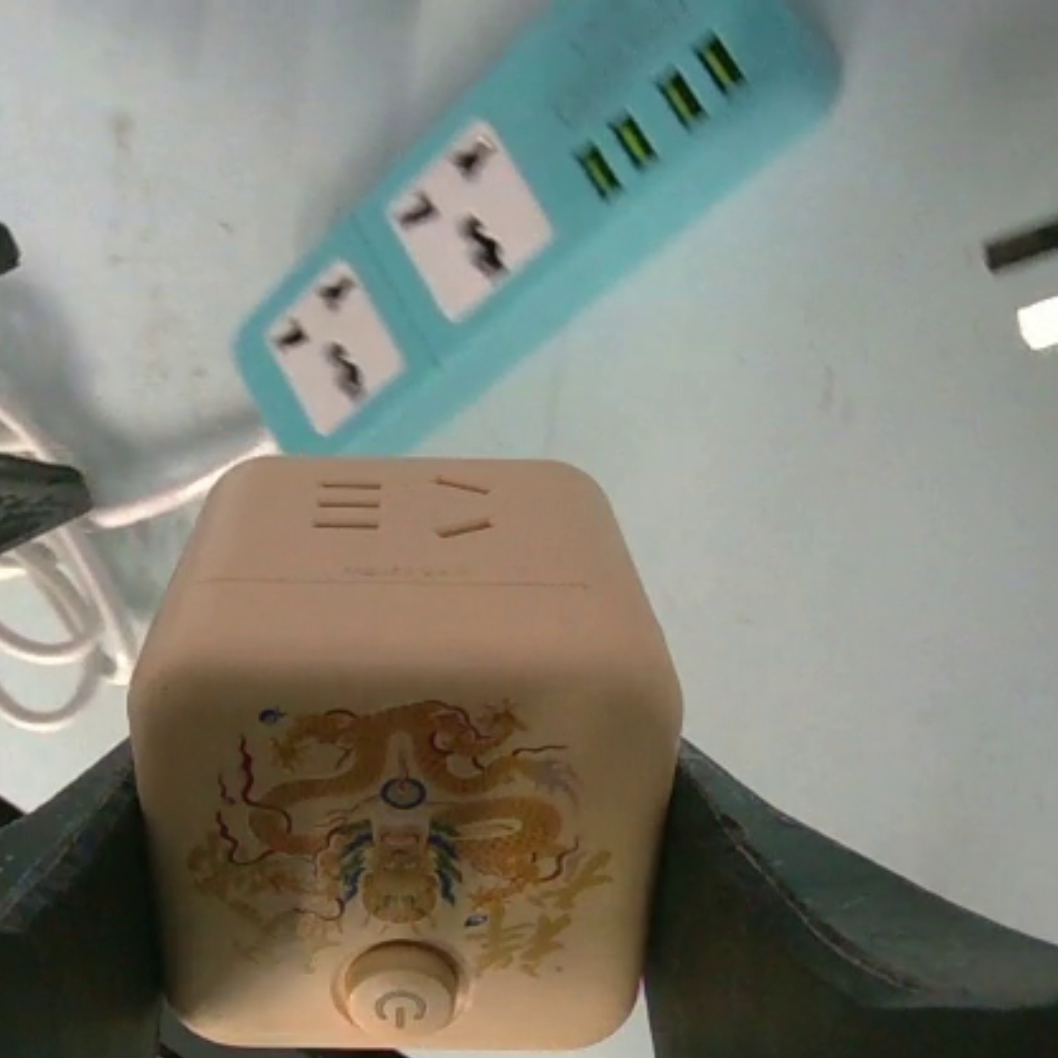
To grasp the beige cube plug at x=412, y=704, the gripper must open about 5.4 centimetres.
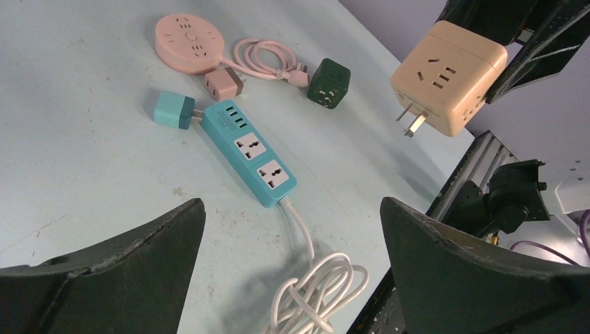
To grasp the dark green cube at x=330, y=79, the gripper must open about 6.1 centimetres.
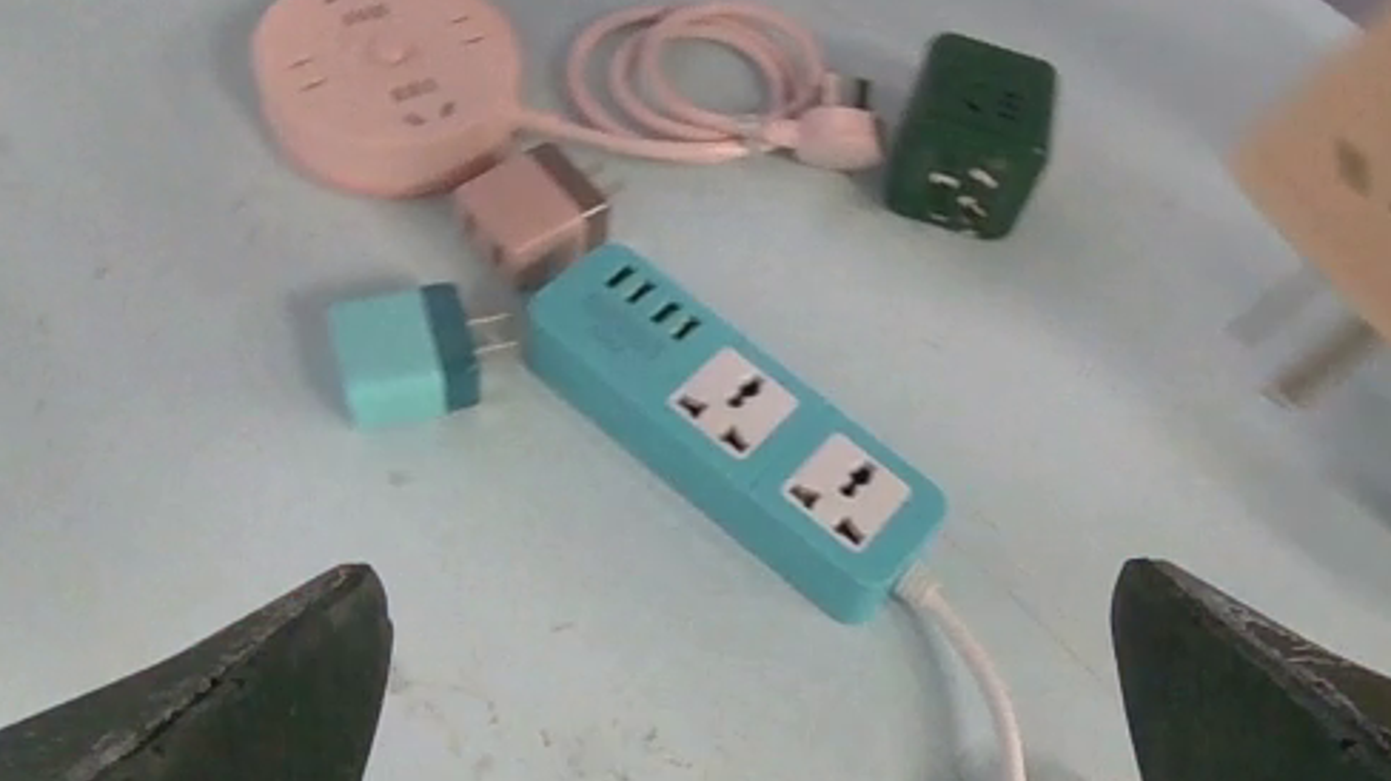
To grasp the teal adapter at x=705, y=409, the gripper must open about 5.7 centimetres.
